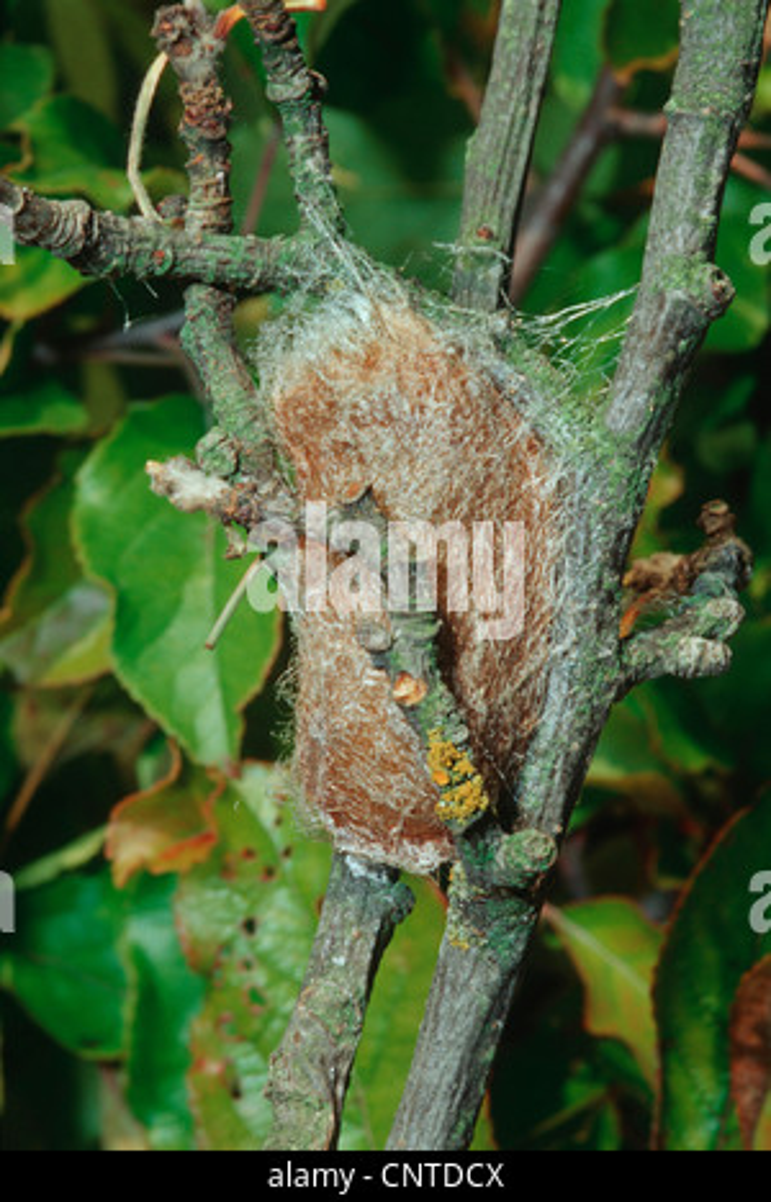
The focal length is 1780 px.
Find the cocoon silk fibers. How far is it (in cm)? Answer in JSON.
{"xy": [412, 471], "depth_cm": 11.7}
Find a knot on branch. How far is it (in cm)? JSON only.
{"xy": [687, 604], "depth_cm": 12.4}
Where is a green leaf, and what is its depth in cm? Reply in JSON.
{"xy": [245, 951], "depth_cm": 15.9}
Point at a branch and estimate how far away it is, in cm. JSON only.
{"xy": [332, 1002], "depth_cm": 11.7}
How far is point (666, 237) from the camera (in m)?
0.115
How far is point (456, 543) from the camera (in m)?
0.115
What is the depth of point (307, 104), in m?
0.115
